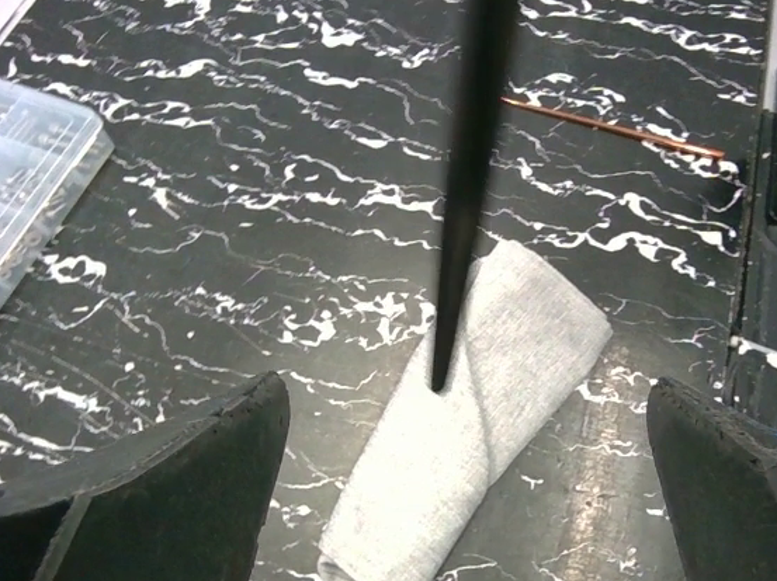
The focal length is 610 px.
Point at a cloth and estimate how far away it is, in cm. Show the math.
Location: (450, 437)
Edges: (394, 395), (502, 470)
Span in the image = √((502 − 394)² + (470 − 395)²) = 131 px
Physical span ≈ 9.3 cm
Depth = focal length × physical span ÷ span in the image = 610 × 9.3 ÷ 131 = 43.3 cm
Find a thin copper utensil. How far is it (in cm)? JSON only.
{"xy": [592, 124], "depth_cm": 57.2}
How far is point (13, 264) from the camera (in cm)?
46.4
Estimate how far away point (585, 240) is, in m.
0.525
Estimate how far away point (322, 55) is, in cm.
58.0
